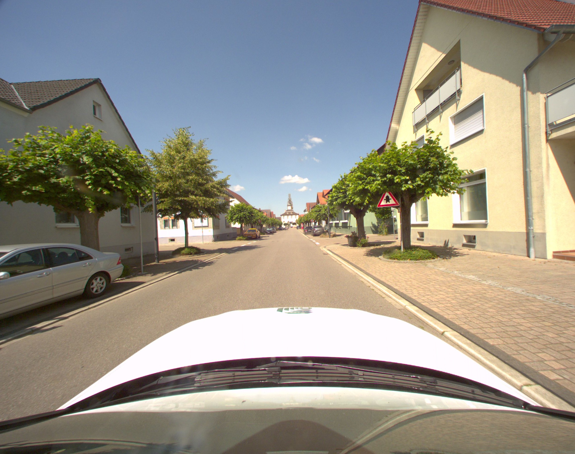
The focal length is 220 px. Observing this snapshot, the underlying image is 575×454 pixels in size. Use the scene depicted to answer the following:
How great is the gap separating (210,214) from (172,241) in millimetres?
16345

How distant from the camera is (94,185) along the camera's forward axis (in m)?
7.03

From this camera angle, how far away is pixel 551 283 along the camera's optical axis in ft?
14.8

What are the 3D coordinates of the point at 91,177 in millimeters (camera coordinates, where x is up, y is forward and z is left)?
(1538, 6924, 6431)

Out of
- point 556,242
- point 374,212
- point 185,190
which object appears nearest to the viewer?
point 556,242

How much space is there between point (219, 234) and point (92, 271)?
25.6m

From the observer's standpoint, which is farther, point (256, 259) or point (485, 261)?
point (256, 259)

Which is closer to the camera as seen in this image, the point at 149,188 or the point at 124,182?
the point at 124,182

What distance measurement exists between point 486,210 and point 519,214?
1242mm

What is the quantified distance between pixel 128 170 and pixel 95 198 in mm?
1350

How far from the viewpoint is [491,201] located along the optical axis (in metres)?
8.29

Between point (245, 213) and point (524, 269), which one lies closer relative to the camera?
point (524, 269)

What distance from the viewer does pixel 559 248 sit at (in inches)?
260

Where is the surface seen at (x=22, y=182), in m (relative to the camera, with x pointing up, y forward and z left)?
(1.16, 5.95, 7.42)

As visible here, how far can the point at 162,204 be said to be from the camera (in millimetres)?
12881

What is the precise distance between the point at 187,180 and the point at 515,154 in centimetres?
1522

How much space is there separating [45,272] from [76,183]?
11.7 feet

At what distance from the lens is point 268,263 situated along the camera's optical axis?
9090 millimetres

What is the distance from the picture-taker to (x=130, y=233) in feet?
43.9

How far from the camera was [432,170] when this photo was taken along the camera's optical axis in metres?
6.97

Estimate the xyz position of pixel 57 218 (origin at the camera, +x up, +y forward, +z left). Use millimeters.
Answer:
(295, 9283, 10107)

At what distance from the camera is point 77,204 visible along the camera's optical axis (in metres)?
7.03

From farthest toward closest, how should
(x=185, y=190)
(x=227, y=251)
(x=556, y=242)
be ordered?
(x=227, y=251) → (x=185, y=190) → (x=556, y=242)
